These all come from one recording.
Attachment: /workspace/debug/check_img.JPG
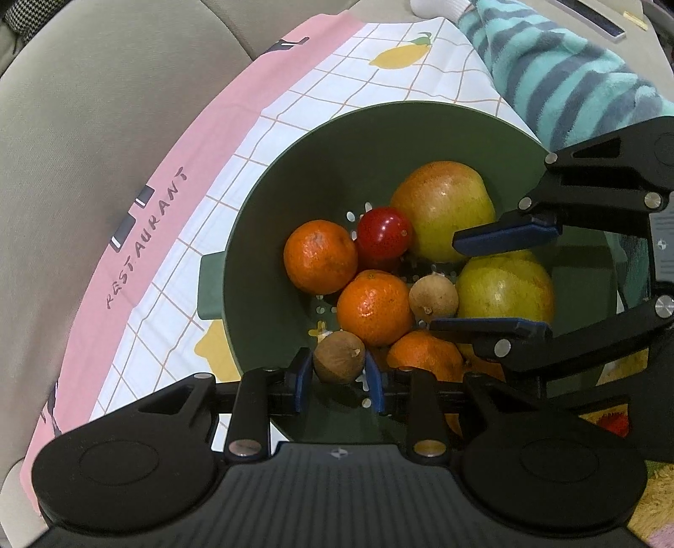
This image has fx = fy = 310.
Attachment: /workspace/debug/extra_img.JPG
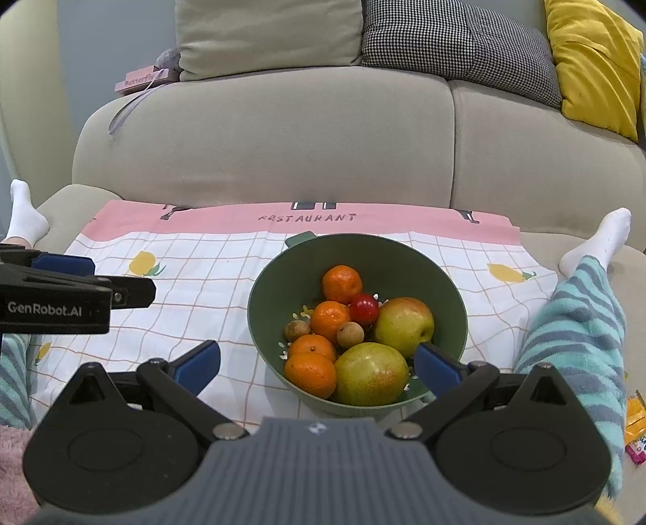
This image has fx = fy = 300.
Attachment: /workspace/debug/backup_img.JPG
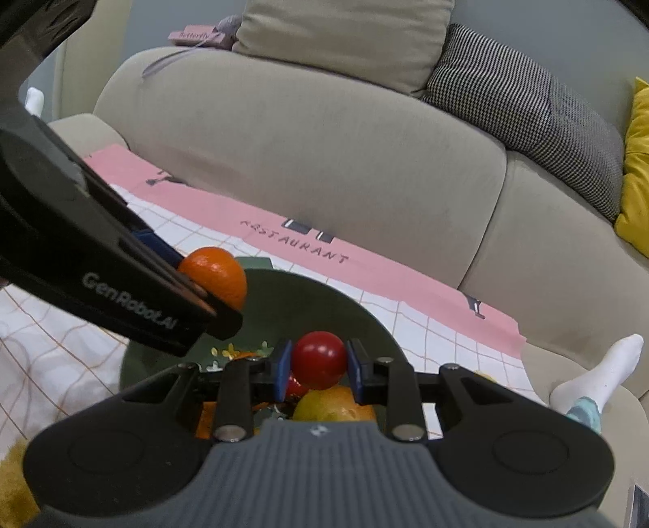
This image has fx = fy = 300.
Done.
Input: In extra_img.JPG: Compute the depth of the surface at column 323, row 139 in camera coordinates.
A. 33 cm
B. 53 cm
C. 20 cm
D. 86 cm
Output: B.
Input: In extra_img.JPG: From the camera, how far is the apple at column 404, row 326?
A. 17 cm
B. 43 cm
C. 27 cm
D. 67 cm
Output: C.
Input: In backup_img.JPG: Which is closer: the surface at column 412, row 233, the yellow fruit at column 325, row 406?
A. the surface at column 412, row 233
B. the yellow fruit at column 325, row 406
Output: B.
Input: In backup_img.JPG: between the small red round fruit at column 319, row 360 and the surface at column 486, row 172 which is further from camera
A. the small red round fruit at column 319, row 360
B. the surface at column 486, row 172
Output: B.
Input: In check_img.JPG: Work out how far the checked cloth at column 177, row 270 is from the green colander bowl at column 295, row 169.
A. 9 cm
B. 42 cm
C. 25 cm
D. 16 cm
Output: D.
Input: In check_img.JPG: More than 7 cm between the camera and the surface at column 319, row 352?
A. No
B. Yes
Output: B.
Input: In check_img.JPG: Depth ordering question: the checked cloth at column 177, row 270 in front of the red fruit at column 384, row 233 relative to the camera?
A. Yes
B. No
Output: B.
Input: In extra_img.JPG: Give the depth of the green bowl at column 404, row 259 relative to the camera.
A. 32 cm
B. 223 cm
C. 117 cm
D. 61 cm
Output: A.
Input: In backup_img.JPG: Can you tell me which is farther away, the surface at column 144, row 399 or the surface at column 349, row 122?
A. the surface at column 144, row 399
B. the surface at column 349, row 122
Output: B.
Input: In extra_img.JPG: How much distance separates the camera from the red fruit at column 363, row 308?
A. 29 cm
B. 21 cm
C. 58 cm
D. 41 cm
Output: A.
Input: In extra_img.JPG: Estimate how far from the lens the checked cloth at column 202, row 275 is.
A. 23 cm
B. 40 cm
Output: B.
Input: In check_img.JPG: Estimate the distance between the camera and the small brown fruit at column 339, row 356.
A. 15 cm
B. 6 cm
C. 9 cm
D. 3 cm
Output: A.
